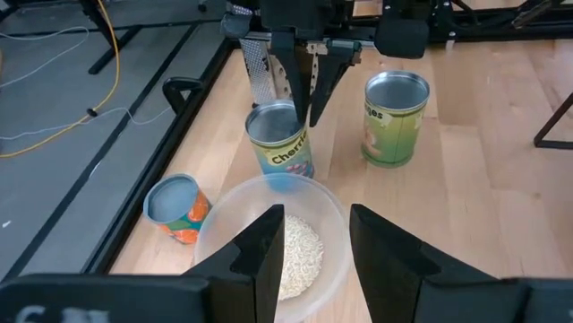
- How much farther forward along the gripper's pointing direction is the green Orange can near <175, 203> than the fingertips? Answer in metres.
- Around 0.195m to go.
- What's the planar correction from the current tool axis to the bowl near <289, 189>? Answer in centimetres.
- The sideways and vertical offset from the gripper's axis to the bowl near <289, 189> is 1.1cm to the left and 8.4cm down.
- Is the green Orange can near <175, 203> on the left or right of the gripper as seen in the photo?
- left
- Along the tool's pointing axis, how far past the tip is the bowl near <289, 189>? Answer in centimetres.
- Around 20.3cm forward.
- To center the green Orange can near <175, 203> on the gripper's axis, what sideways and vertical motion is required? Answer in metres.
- Move the gripper 0.139m to the left and 0.097m down.
